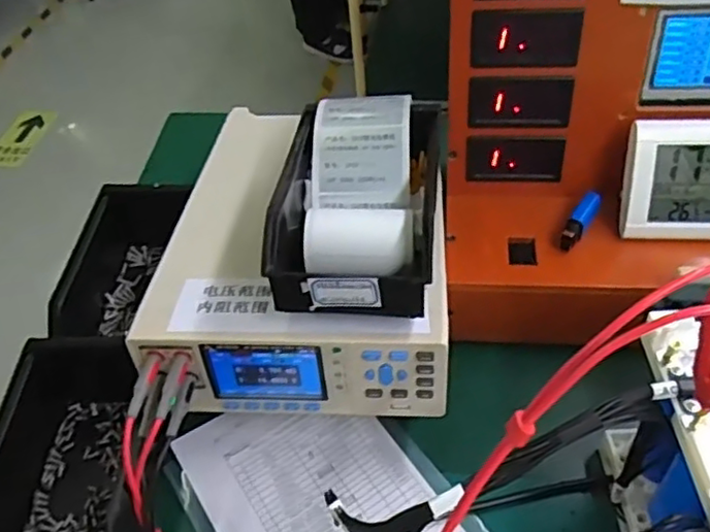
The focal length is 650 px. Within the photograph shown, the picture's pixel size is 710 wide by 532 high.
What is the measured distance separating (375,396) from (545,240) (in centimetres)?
19.0

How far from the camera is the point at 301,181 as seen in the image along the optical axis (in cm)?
47.4

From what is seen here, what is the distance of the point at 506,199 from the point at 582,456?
0.708ft

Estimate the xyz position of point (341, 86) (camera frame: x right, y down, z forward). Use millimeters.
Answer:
(-48, -629, 2281)

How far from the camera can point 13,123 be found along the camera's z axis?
2333mm

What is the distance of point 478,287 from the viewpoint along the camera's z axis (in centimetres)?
50.2

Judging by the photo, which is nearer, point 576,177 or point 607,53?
point 607,53

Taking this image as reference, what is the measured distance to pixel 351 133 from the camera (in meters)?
0.480

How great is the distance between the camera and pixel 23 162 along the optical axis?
218.3 cm

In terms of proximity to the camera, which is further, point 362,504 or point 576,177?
point 576,177

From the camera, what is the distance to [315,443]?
20.19 inches

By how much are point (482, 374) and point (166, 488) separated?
269 millimetres

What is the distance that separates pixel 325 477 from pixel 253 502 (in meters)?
0.056

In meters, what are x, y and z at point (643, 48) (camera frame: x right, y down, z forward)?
(0.210, -0.158, 0.472)

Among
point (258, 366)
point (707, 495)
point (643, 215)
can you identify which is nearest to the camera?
point (707, 495)

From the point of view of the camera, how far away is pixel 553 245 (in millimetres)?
514

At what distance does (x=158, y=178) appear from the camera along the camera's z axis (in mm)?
747

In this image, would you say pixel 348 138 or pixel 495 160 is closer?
pixel 348 138

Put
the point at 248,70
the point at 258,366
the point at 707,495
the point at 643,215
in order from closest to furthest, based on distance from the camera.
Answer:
the point at 707,495 < the point at 258,366 < the point at 643,215 < the point at 248,70

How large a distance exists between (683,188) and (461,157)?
0.171m

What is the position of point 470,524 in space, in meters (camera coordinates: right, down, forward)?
(0.082, 0.185, 0.465)

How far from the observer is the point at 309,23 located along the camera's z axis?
232.4 centimetres

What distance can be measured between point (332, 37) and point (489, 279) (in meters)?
1.994
